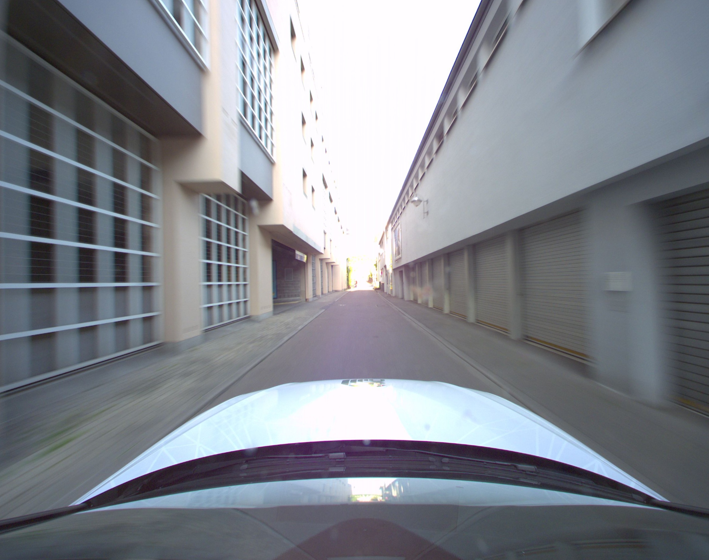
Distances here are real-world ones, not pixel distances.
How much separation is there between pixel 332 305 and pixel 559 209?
44.8 ft

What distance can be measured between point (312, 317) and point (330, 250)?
586 inches

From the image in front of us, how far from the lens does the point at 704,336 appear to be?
271cm

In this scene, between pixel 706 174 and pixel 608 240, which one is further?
pixel 608 240

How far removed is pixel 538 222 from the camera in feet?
18.5

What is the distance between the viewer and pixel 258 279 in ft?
33.6

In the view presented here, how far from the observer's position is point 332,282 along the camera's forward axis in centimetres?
3478

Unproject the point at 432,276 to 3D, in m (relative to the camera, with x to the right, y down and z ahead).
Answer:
(4.25, -0.21, 14.33)

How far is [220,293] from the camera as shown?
825 cm

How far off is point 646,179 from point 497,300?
497cm

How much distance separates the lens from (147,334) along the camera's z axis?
5485 millimetres

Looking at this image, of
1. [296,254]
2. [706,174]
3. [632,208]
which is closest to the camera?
[706,174]

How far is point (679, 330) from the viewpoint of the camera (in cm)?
293

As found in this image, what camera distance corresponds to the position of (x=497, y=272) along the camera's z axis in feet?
24.5

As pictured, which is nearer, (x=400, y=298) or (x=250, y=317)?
(x=250, y=317)

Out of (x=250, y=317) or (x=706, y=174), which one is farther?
(x=250, y=317)

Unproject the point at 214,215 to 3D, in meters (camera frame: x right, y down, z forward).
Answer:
(-4.09, -1.86, 7.87)

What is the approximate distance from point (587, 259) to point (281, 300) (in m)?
17.4

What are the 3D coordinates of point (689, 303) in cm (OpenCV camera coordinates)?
(371, 25, 286)

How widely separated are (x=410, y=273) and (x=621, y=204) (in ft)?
54.5

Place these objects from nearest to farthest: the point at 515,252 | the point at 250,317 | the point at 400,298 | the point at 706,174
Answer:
the point at 706,174, the point at 515,252, the point at 250,317, the point at 400,298

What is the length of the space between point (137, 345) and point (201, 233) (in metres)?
2.79

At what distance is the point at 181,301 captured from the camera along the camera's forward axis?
5840 millimetres
